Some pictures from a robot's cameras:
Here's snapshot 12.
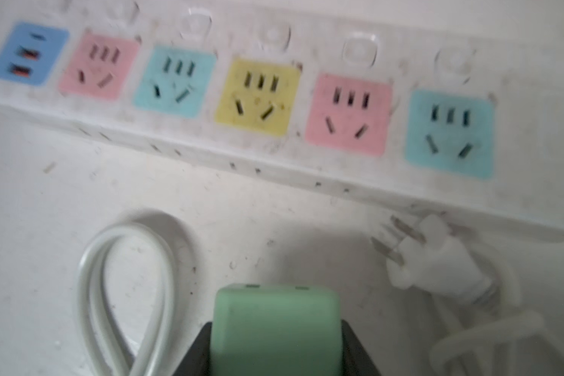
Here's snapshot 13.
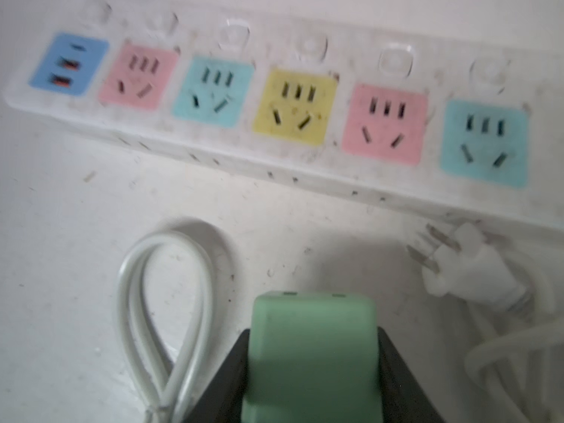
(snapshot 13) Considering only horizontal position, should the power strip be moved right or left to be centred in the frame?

left

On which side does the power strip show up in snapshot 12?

right

